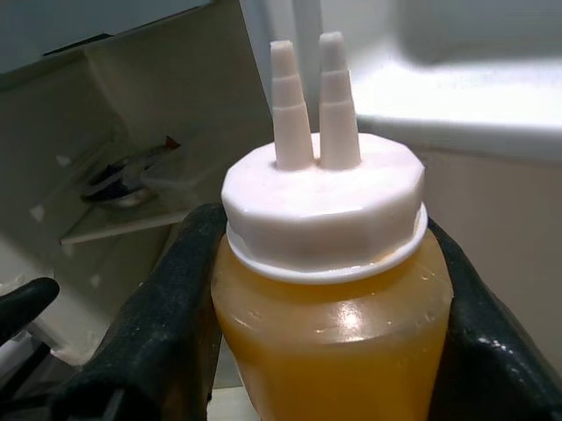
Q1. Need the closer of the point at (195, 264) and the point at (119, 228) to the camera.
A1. point at (195, 264)

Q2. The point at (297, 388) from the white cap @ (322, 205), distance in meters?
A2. 0.03

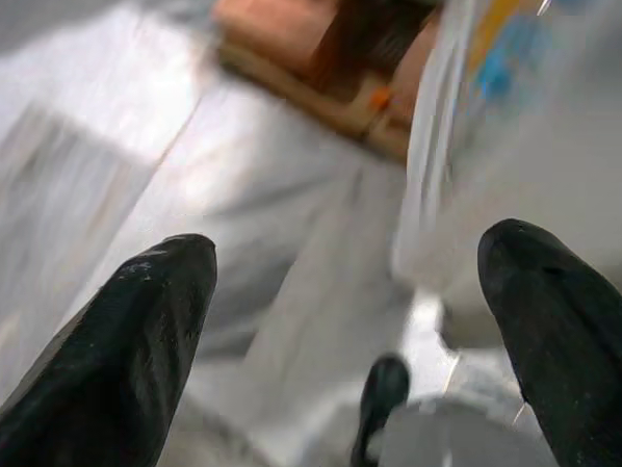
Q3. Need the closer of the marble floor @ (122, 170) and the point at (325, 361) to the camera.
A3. point at (325, 361)

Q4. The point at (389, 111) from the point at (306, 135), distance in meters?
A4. 0.17

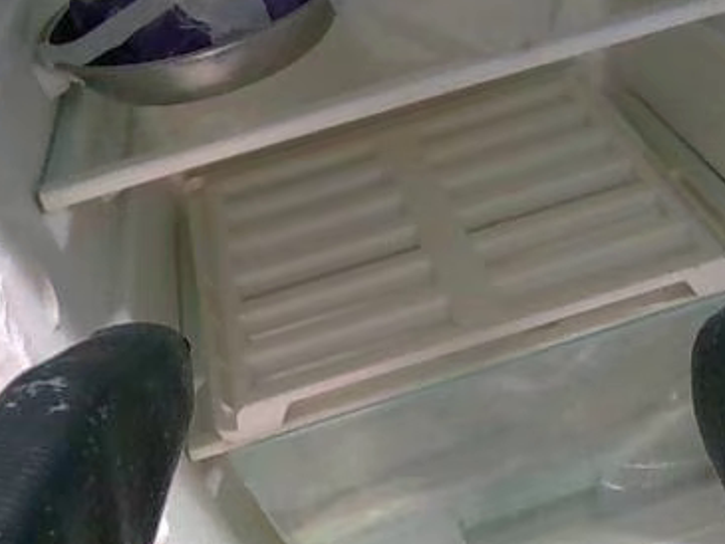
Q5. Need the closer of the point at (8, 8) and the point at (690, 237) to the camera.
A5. point at (8, 8)

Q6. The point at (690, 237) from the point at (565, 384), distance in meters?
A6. 0.12

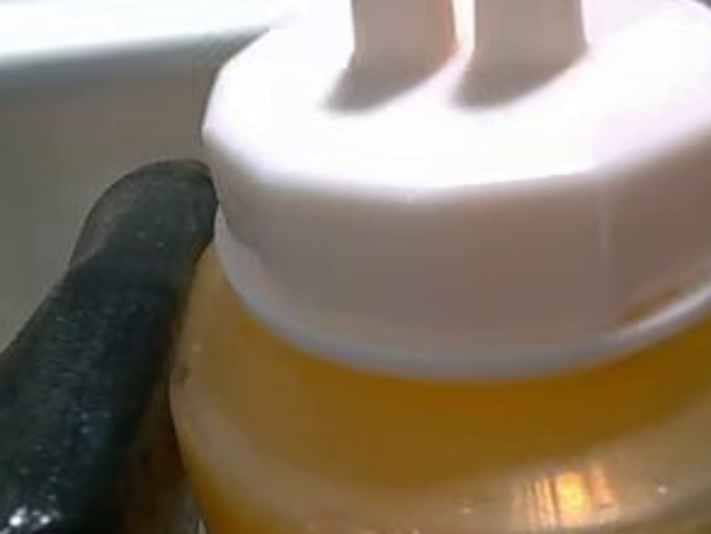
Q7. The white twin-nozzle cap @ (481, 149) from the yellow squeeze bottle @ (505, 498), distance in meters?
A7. 0.02

